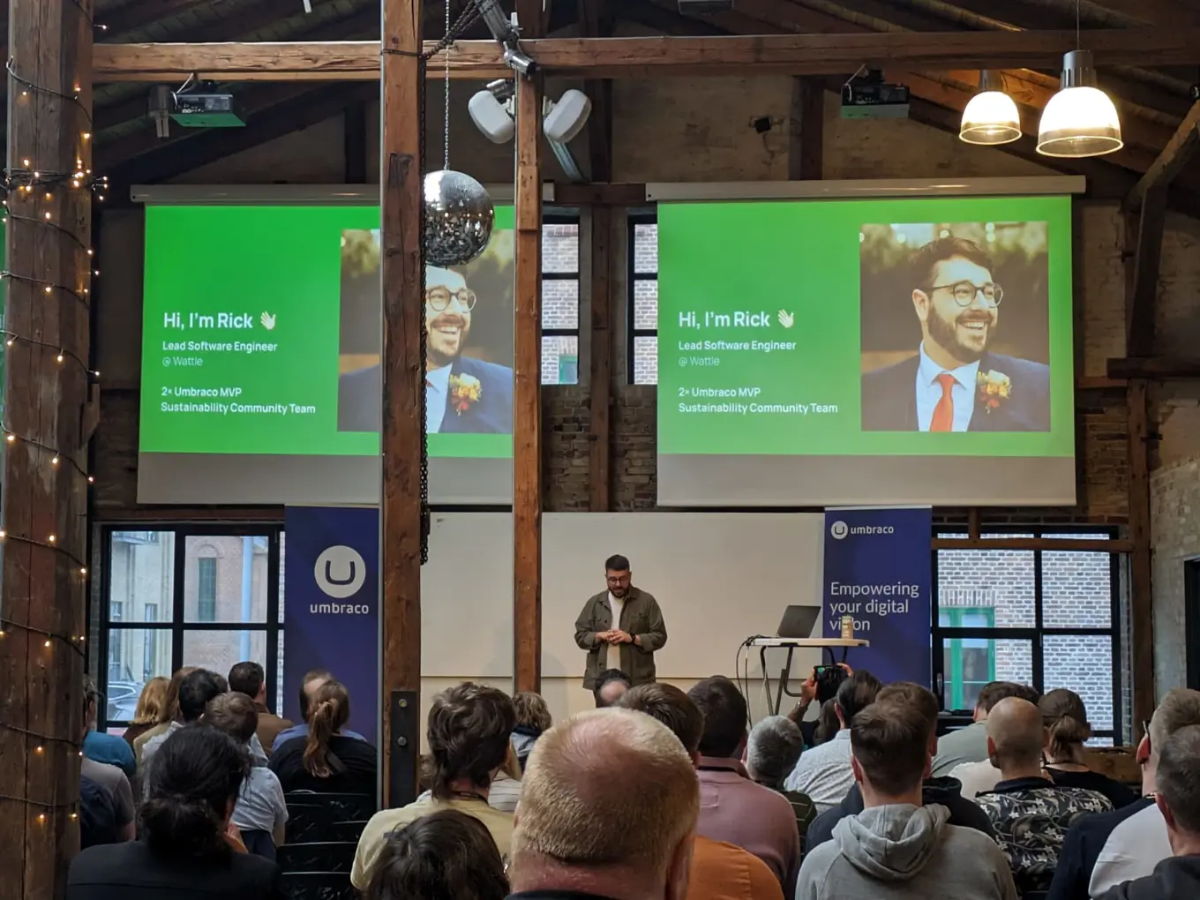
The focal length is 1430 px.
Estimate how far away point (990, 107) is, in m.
6.641
